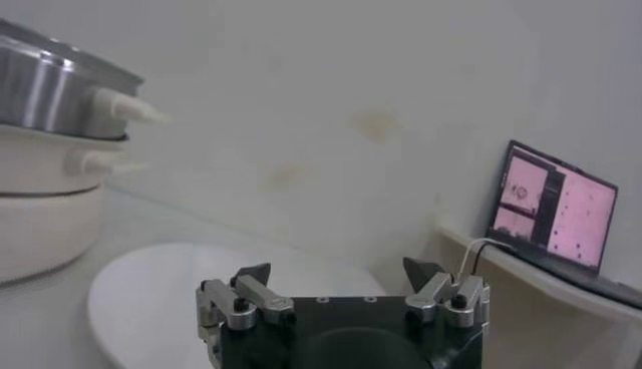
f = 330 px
i need the depth for the surface at (502, 108)
Tell me briefly.
About 816mm from the camera.
In this image, is the surface at (118, 229) over 900mm away from the camera?
no
how far is the surface at (531, 153) from the surface at (118, 229) in real life
Answer in a sentence.
It comes to 924mm.
I need the actual distance from the surface at (279, 29) to the surface at (502, 108), not the on-screen one. Tell me briefly.
Estimated: 567mm.
Which one is farther, camera-wise: the surface at (279, 29) or the surface at (531, 153)? Answer in a sentence.
It's the surface at (531, 153).
Report the depth value at the surface at (122, 189). Tell me briefly.
Looks like 667mm.
The surface at (238, 120) and the surface at (174, 119): distance? Tell me briefly.
About 128mm apart.
